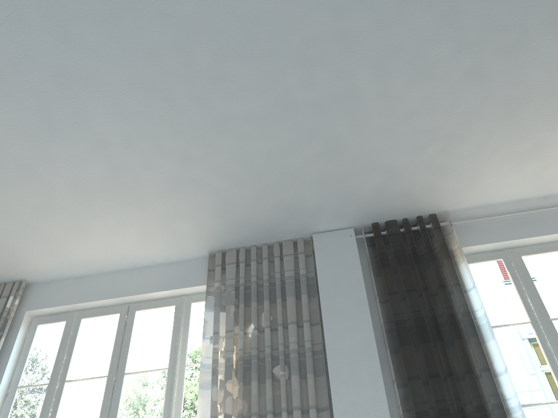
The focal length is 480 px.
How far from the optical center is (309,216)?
4222mm

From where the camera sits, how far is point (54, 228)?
4.19 m

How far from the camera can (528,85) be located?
331cm

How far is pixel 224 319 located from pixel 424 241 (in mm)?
1816

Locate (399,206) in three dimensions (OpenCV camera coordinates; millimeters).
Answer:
(1038, -74, 4173)

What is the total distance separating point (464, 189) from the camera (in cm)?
405

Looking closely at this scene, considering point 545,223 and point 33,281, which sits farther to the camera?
point 33,281

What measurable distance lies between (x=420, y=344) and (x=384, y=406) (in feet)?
1.72

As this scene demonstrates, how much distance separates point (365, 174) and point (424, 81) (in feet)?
2.94

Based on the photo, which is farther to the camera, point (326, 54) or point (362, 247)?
point (362, 247)

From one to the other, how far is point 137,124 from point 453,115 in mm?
2257

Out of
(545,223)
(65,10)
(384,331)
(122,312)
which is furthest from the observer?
(122,312)

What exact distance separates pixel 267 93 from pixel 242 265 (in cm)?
169

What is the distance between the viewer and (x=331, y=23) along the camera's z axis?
9.59ft

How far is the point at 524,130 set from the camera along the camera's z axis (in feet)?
11.8

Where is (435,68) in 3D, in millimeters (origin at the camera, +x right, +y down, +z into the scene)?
(1029, -965, 3185)

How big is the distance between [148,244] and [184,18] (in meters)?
2.20

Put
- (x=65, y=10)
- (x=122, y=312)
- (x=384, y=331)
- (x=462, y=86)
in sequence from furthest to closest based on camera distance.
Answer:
1. (x=122, y=312)
2. (x=384, y=331)
3. (x=462, y=86)
4. (x=65, y=10)

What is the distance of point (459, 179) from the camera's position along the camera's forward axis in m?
3.96

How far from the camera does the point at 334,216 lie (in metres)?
4.23

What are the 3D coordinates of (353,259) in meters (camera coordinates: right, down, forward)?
(0.63, 0.38, 4.11)

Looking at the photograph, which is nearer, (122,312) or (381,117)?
(381,117)

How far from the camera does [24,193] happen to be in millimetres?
3864
